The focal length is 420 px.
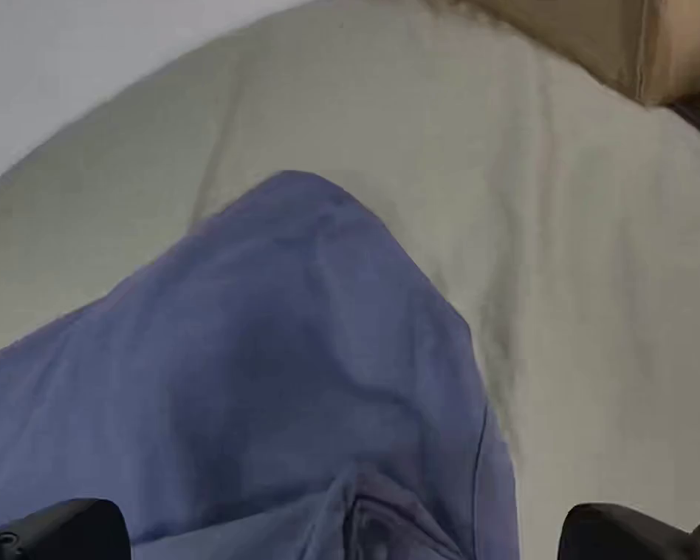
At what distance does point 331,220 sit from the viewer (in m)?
0.238

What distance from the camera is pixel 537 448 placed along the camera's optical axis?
0.510ft

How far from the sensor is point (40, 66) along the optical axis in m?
0.575

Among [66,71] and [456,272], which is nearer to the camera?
[456,272]

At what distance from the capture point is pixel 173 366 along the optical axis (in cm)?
22.2

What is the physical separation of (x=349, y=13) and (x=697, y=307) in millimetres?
571

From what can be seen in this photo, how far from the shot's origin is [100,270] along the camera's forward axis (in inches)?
12.35

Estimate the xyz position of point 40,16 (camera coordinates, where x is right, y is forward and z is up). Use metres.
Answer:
(-0.537, 0.512, 0.479)

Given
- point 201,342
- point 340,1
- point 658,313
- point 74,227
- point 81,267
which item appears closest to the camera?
point 658,313

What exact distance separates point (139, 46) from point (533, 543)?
85.4 centimetres

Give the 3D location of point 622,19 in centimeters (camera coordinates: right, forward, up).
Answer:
(21.9, 25.1, 21.4)

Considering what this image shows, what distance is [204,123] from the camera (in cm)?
41.9

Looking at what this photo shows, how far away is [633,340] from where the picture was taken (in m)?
0.169

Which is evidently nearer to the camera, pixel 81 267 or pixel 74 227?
pixel 81 267

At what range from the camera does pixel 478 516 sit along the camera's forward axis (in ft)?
0.473

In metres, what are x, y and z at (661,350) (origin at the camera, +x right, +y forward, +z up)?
(0.148, 0.161, -0.030)

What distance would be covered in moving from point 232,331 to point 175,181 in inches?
8.03

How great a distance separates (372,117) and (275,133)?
8.9 centimetres

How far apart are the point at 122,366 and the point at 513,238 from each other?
24.3 centimetres

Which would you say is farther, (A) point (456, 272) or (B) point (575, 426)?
(A) point (456, 272)

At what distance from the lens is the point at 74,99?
648mm

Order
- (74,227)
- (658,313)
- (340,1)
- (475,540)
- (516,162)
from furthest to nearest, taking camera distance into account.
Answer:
(340,1) > (74,227) > (516,162) > (658,313) > (475,540)

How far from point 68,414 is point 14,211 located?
1.526 feet
